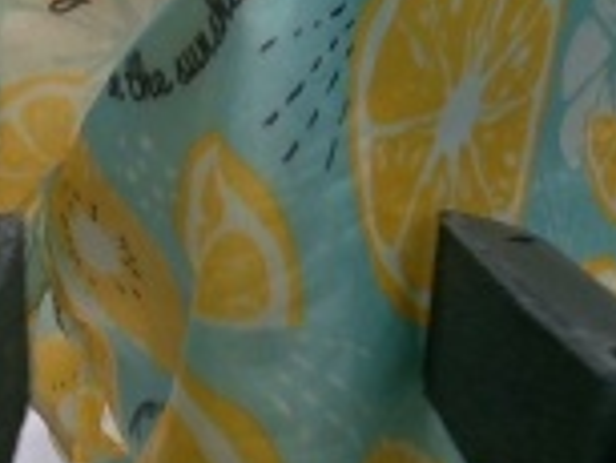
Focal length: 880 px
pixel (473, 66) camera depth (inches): 4
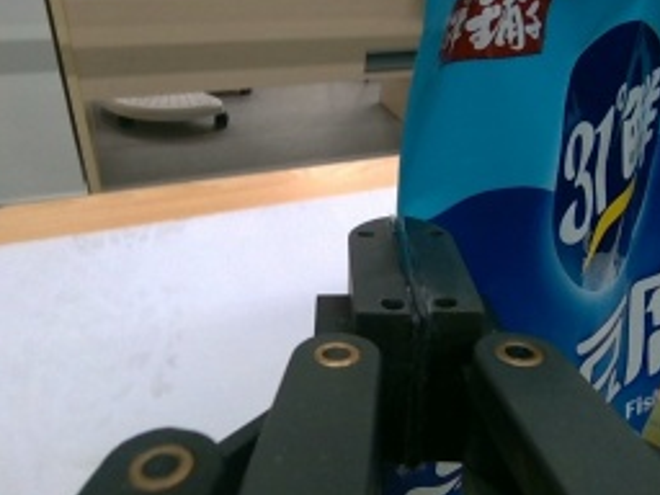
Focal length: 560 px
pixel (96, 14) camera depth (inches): 51
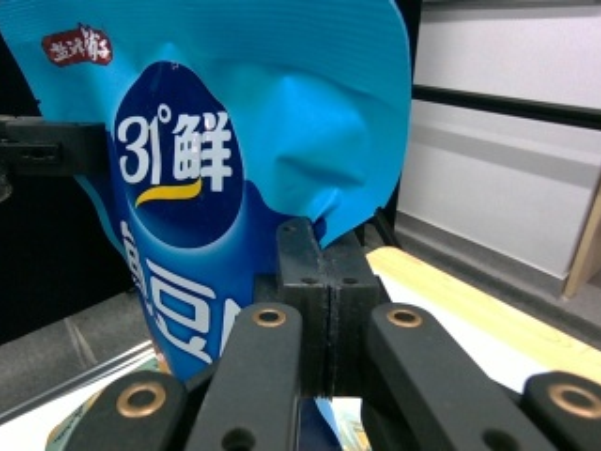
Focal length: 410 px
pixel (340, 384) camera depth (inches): 3
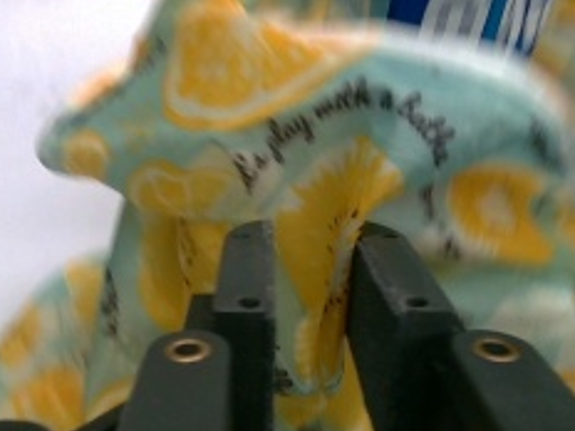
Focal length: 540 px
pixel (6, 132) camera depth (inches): 12
